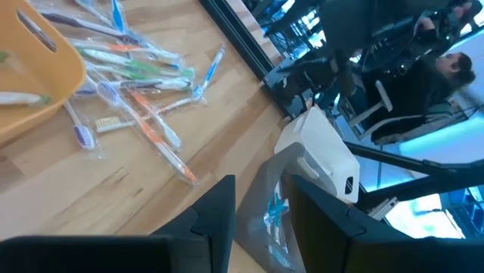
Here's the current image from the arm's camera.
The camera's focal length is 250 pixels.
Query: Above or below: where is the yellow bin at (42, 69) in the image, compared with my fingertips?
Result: In the image, the yellow bin at (42, 69) is above the fingertips.
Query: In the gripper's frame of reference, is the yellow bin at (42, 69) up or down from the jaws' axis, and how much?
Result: 37 mm up relative to the gripper axis.
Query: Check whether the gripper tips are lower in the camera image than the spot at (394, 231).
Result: No.
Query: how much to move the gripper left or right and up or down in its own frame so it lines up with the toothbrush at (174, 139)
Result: It's 114 mm left and 70 mm down.
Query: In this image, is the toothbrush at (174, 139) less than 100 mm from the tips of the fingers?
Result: No.
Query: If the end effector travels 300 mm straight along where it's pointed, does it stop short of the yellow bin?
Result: No.
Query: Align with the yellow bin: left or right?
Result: Left!
